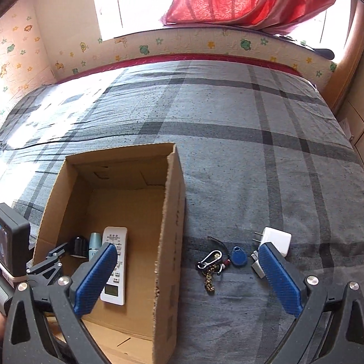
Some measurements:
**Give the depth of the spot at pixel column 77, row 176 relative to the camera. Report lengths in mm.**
around 293 mm

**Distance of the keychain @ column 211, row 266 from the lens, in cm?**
around 25.0 cm

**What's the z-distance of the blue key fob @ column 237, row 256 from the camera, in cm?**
around 25.2 cm

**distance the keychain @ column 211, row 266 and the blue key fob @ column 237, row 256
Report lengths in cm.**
around 4.7 cm

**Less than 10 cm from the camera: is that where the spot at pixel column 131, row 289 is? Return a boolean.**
false

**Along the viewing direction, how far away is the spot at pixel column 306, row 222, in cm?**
around 26.6 cm

